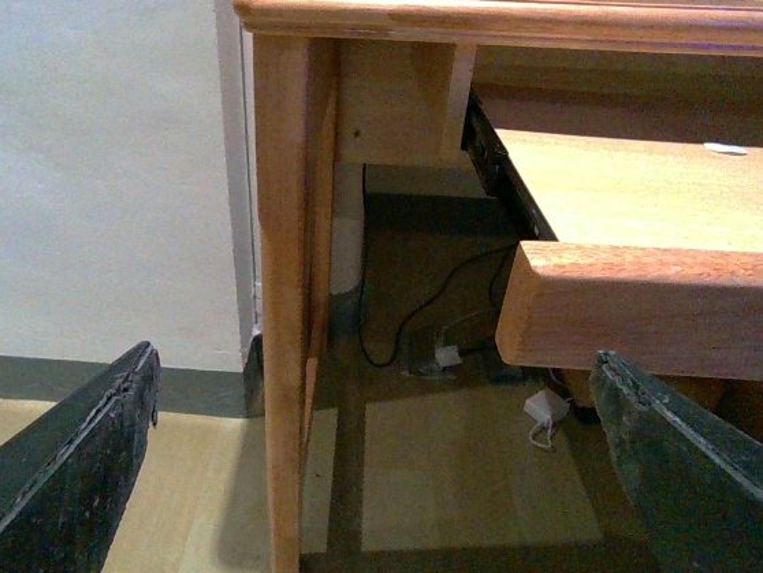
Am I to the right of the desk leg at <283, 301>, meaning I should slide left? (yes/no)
yes
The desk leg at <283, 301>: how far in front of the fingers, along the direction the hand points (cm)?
31
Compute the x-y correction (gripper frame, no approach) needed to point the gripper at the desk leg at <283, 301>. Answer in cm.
left 4 and down 20
